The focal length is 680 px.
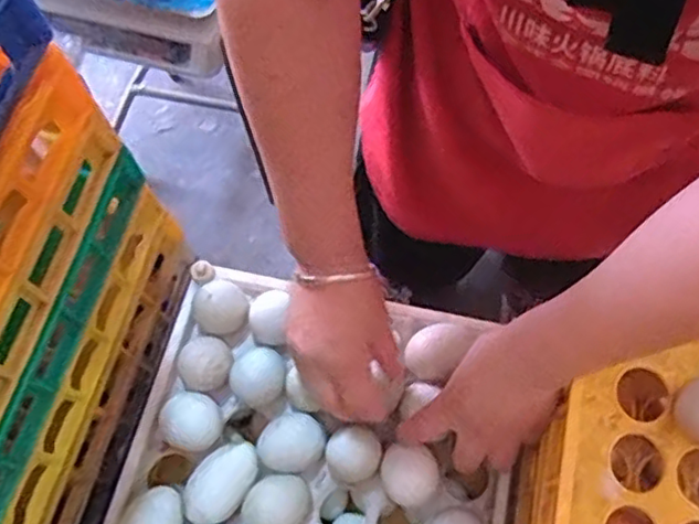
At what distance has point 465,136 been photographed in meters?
0.595

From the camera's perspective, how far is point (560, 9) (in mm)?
369

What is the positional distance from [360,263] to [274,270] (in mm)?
646

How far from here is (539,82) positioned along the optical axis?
1.464ft

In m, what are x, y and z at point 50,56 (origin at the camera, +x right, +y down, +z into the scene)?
(-0.165, -0.116, 0.392)

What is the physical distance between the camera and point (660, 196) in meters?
0.582

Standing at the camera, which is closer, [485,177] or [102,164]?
[102,164]

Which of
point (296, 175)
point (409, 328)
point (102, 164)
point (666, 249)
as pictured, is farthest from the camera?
point (409, 328)

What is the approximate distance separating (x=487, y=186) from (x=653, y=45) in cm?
32.1

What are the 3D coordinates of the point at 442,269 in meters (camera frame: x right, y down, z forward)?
(0.129, 0.009, 0.914)

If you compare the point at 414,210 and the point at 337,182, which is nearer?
the point at 337,182

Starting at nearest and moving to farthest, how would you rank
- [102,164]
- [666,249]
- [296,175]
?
1. [666,249]
2. [296,175]
3. [102,164]

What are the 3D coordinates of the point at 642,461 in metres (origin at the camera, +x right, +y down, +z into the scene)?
(0.224, 0.152, 0.503)

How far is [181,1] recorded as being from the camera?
737mm

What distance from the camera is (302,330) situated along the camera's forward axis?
0.482m

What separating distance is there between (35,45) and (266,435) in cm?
31.7

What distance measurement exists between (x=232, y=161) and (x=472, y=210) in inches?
26.26

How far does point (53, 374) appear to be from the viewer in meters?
0.495

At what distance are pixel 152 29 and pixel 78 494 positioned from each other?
487mm

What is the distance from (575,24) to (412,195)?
1.060 feet

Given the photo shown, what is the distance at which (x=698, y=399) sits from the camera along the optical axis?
0.428m

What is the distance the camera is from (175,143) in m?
1.248

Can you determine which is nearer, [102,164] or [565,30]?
[565,30]
